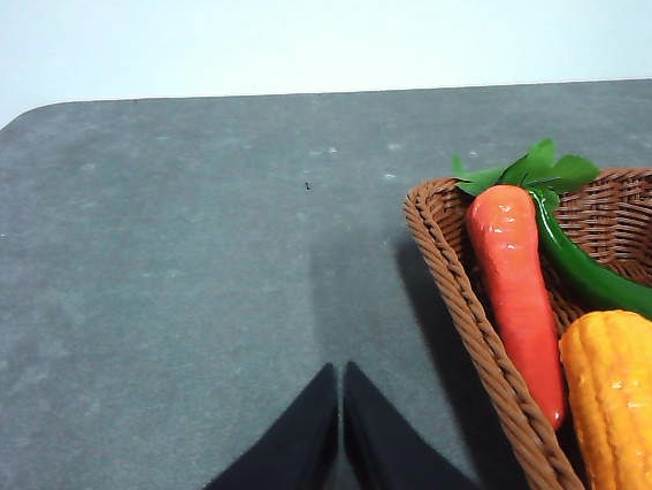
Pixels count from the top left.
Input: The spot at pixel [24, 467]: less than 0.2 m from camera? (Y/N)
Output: N
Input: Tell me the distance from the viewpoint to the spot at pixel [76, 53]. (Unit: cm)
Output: ~67.0 cm
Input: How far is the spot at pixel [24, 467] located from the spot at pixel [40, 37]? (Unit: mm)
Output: ~585 mm
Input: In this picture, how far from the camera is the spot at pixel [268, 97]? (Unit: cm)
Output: ~72.3 cm
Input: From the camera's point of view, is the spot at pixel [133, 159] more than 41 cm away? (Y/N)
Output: Y
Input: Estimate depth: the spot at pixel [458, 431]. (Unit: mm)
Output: ~249 mm
